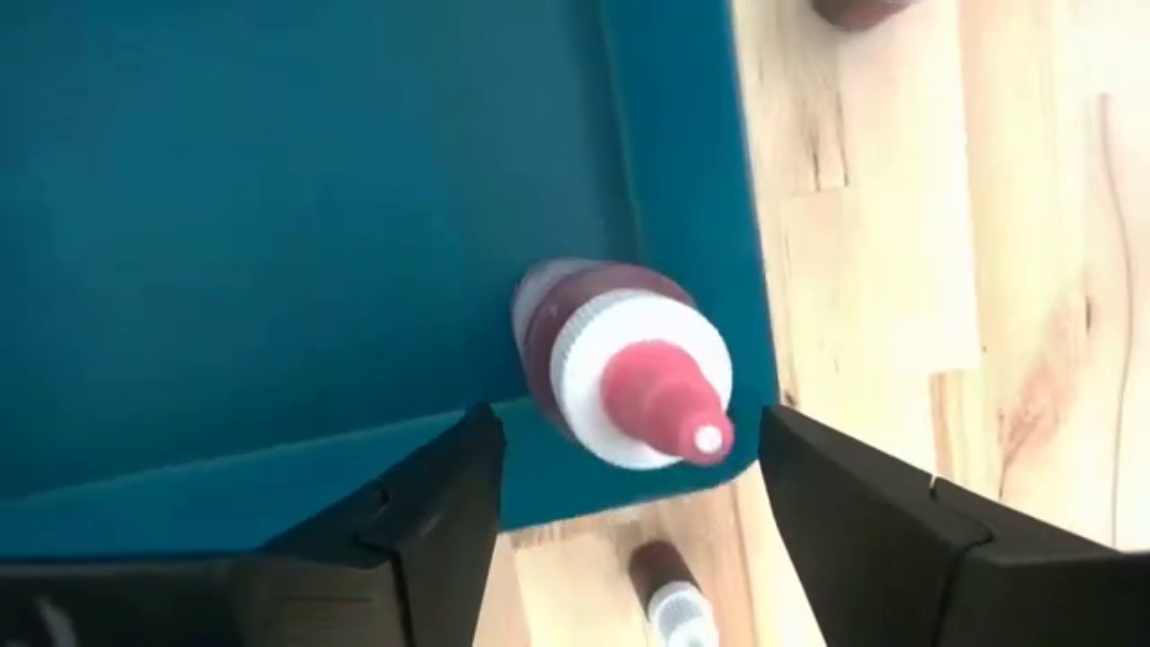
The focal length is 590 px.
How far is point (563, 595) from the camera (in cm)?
19.9
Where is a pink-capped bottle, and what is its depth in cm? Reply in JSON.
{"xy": [624, 358], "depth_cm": 8.5}
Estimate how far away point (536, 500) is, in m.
0.127
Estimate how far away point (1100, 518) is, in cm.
22.5
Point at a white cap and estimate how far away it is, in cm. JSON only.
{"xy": [680, 613], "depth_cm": 16.7}
